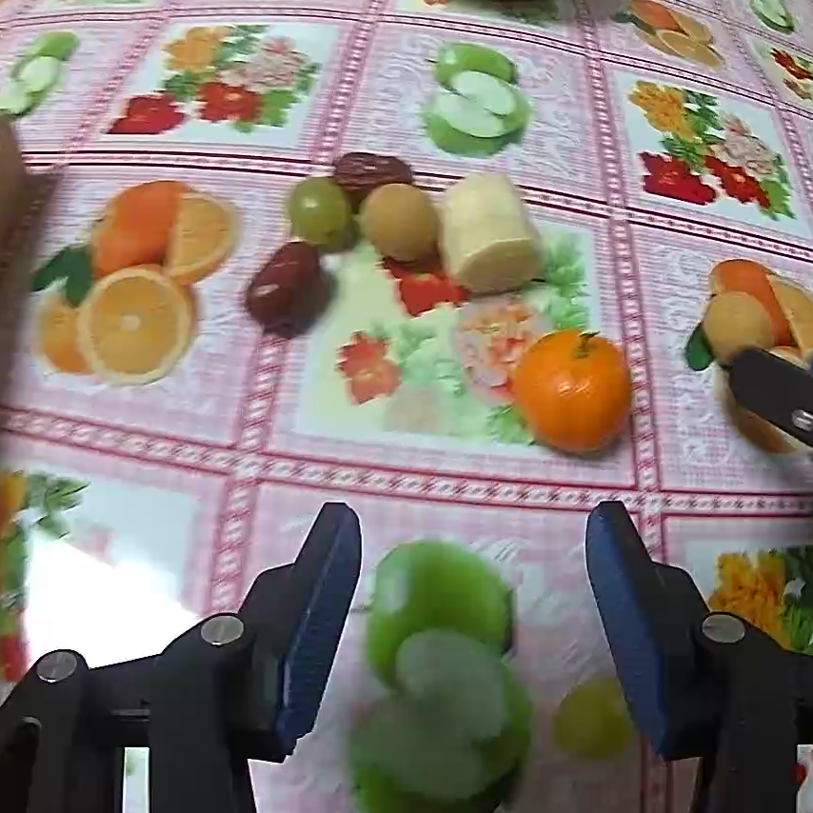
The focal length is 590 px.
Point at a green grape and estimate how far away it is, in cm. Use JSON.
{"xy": [593, 716], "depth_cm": 14.0}
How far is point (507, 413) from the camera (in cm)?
18.4
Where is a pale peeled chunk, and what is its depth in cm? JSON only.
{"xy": [487, 233], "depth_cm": 18.4}
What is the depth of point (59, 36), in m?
0.24
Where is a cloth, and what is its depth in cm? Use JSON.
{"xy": [330, 55], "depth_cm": 25.5}
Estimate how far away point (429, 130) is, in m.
0.24
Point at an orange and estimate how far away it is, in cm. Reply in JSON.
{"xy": [570, 390], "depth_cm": 16.0}
